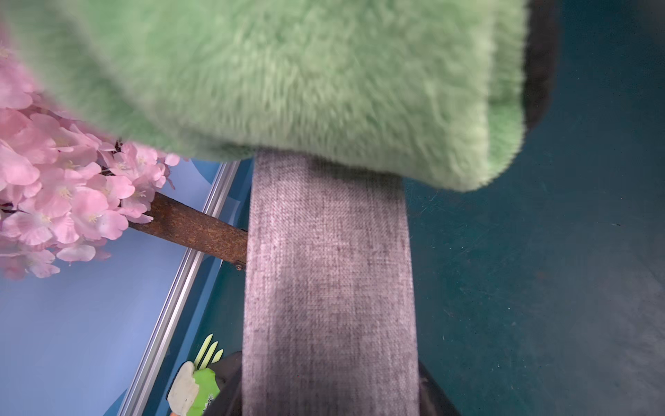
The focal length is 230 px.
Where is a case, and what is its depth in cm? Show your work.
Location: (329, 288)
Edge pixels: (245, 283), (412, 283)
Size in pixels = 412 - 245 = 167 px
Real size ≈ 5.3 cm
Depth = focal length · real size / size in pixels = 230 · 5.3 / 167 = 7.3 cm
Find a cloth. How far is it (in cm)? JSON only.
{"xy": [288, 78], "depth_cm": 5.0}
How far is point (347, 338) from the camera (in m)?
0.068
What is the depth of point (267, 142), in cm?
6.4
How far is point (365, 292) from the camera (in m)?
0.070
